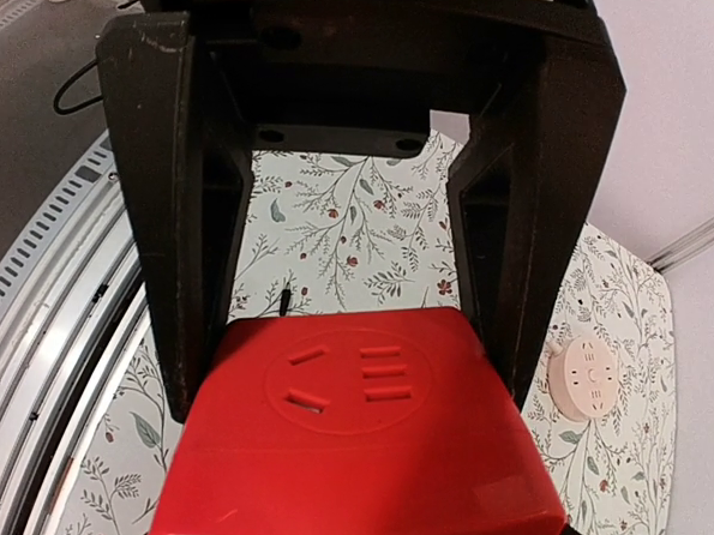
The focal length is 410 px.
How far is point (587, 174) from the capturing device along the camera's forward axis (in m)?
0.07

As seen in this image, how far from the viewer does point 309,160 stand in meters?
0.45

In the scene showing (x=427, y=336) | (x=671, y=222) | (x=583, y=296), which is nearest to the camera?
(x=427, y=336)

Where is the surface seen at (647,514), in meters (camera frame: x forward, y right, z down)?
(0.387, 0.394, 0.334)

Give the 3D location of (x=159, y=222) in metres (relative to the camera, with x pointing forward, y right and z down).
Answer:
(0.064, -0.034, -0.008)

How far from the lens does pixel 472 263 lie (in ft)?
0.33

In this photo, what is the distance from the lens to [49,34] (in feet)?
1.35

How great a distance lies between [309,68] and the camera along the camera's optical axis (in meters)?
0.09

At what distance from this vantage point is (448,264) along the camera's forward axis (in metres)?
0.45

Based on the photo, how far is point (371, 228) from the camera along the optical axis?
0.43 m

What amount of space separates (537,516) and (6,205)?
473 mm

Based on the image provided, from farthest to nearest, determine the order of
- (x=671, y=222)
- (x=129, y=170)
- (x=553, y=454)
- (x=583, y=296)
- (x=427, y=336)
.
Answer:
(x=671, y=222) → (x=583, y=296) → (x=553, y=454) → (x=427, y=336) → (x=129, y=170)

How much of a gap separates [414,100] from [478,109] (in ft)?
0.06

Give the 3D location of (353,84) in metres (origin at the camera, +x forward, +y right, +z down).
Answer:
(0.096, -0.001, -0.046)

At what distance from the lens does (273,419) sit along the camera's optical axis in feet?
0.20

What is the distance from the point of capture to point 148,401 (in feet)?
0.96

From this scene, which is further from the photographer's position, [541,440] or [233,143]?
[541,440]

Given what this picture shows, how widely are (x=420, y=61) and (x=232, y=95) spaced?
1.85 inches

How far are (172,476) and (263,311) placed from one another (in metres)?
0.31

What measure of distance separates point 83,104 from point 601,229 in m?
0.82

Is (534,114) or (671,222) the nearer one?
(534,114)

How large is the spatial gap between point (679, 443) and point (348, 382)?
66.9cm
